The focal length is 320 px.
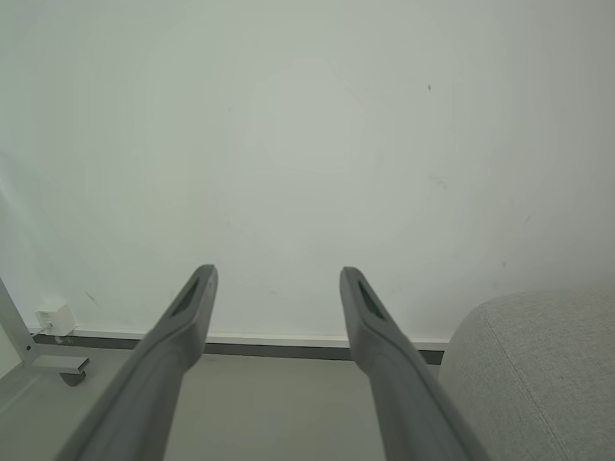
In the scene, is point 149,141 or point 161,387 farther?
point 149,141

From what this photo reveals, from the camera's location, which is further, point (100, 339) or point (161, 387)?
point (100, 339)

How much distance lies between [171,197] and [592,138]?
79.8cm

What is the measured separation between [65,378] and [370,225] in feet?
2.88

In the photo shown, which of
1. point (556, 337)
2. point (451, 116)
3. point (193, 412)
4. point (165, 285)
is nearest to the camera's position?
point (556, 337)

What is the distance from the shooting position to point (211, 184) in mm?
668

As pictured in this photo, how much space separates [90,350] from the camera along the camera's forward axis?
2.883 feet

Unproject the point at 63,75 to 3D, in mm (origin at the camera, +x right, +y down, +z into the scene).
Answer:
(-514, -329, 628)

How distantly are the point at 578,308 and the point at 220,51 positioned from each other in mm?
658

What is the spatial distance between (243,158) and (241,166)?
0.02 metres

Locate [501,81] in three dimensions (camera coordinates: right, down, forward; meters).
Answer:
(0.312, -0.240, 0.537)

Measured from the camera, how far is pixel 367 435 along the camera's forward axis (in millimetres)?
586

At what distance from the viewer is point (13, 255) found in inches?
32.26

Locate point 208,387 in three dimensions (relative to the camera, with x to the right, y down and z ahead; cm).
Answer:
(-24.6, 39.0, 72.9)

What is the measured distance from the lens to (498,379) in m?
0.33

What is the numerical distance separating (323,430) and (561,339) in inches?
18.34

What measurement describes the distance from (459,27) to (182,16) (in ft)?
1.54

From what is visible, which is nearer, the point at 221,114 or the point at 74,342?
the point at 221,114

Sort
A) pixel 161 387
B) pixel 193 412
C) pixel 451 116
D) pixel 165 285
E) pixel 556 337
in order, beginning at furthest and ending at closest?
1. pixel 165 285
2. pixel 193 412
3. pixel 451 116
4. pixel 556 337
5. pixel 161 387

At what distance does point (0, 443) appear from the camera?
592mm

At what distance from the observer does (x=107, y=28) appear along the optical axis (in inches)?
23.10

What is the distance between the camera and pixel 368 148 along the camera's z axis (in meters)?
0.60

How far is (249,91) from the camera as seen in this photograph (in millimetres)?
594
